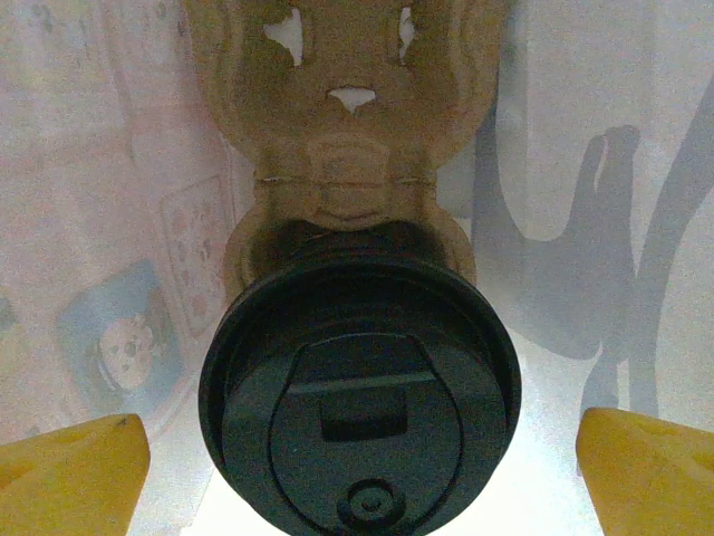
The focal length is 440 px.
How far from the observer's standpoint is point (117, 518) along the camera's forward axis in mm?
84

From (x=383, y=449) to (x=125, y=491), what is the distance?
5.3 centimetres

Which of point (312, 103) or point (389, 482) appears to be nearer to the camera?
point (389, 482)

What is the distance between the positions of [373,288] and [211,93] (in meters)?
0.07

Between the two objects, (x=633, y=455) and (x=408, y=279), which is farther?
(x=408, y=279)

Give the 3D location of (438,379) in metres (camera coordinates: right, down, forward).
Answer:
(0.016, 0.022, 0.088)

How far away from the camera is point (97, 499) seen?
0.255ft

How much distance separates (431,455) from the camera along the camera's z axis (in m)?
0.09

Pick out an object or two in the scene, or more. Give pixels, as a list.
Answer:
- cardboard carrier (346,145)

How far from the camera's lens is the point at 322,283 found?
0.320 ft

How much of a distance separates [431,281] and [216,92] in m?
0.07

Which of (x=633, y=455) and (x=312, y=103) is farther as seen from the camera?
(x=312, y=103)

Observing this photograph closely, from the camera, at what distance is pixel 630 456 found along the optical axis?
0.08 metres

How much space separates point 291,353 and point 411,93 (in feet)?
0.27

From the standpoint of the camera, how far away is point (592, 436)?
0.09 m

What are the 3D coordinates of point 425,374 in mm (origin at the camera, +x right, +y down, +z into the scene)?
(14, 21, 88)

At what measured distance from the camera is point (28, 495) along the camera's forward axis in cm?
6.3

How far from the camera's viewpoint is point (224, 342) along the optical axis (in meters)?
0.10
